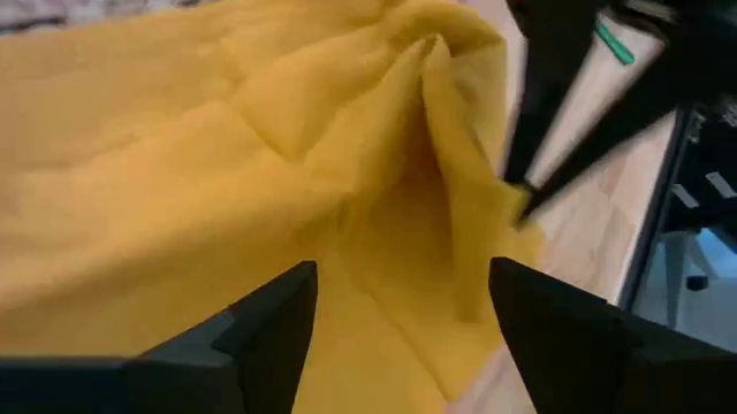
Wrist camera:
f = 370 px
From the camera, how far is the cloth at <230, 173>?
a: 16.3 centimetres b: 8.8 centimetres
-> a
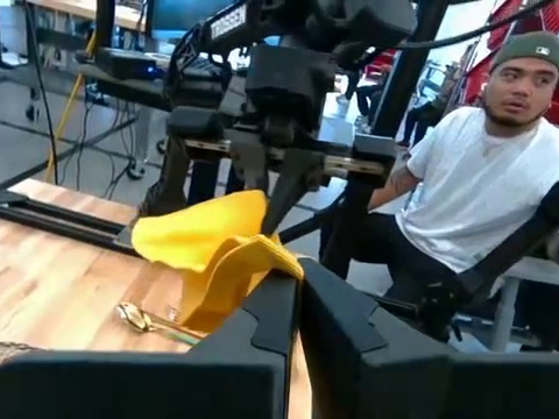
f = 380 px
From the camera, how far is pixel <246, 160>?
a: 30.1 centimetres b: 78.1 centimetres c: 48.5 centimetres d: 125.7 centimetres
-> a
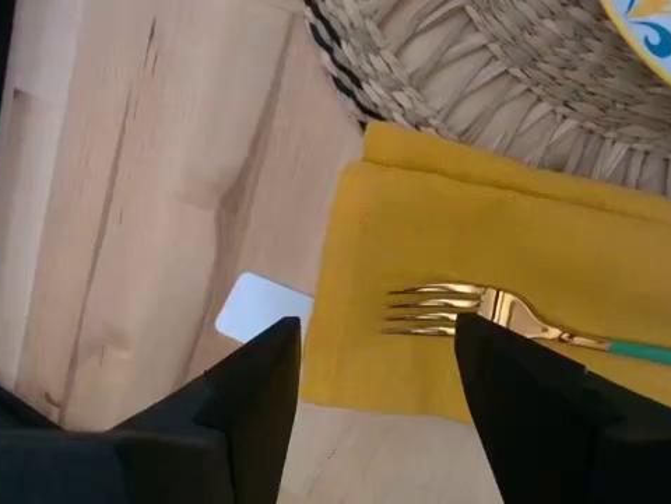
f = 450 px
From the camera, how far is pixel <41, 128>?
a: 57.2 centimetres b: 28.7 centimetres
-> b
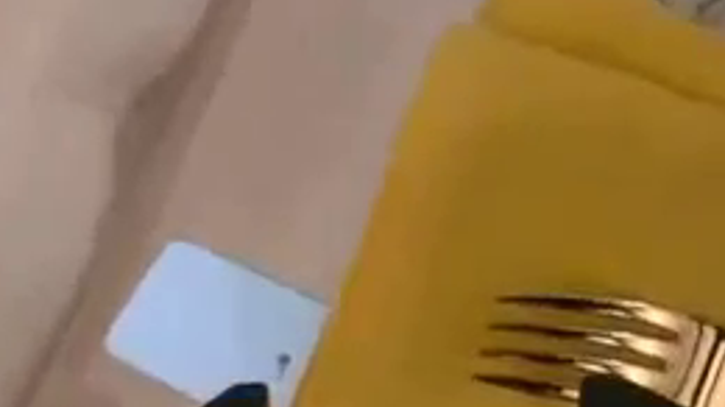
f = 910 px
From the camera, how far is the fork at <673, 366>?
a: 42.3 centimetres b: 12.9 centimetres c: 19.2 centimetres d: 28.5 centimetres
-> c
